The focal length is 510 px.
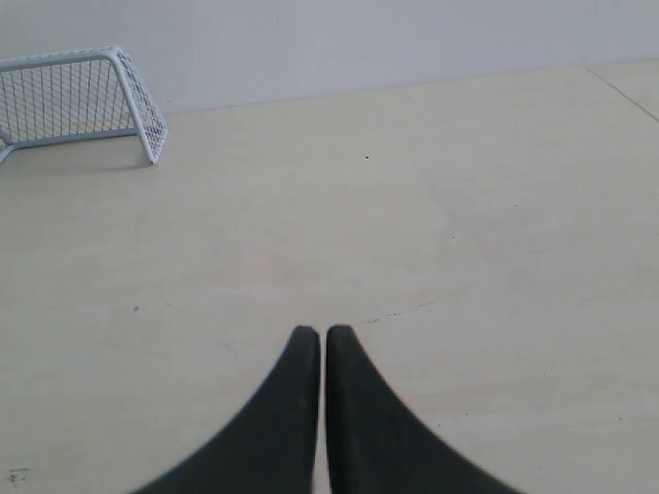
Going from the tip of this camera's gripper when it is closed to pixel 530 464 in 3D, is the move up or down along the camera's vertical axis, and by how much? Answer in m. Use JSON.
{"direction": "down", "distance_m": 0.090}

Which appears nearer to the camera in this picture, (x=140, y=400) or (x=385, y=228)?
(x=140, y=400)

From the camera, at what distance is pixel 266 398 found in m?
0.08

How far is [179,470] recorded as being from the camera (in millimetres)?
63

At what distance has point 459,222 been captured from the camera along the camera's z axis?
1.388ft

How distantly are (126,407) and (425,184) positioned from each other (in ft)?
1.01

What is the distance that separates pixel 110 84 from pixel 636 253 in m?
0.57

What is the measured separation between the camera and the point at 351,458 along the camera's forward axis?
67 mm

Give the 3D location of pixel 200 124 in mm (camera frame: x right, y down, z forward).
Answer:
(-159, -127, 634)

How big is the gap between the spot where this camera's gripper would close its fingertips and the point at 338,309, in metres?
0.24

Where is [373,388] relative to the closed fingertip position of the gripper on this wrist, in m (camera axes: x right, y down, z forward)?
(0.008, -0.004, -0.032)

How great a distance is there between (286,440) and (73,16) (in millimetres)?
647

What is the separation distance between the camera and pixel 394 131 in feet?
1.86

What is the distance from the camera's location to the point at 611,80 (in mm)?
618

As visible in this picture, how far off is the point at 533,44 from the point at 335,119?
27.0 cm

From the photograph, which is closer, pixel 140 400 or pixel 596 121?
pixel 140 400

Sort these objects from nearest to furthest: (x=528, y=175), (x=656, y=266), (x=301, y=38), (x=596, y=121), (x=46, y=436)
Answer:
(x=46, y=436) → (x=656, y=266) → (x=528, y=175) → (x=596, y=121) → (x=301, y=38)

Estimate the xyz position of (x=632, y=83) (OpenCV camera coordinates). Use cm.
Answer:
(35.9, -16.8, 60.4)

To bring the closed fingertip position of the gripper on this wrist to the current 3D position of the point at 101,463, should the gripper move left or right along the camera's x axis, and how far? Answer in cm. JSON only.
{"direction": "left", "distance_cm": 12.6}

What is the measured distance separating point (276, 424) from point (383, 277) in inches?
12.13

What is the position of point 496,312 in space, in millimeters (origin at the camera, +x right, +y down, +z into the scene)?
(113, 58, 343)

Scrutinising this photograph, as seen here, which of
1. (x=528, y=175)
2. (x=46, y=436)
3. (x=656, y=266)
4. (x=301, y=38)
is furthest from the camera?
(x=301, y=38)

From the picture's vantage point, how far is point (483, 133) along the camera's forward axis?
0.54 m

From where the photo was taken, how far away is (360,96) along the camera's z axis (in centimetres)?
65.1

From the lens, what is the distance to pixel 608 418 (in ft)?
0.91

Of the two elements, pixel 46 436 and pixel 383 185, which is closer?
pixel 46 436

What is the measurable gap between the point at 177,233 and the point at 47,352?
14.0cm
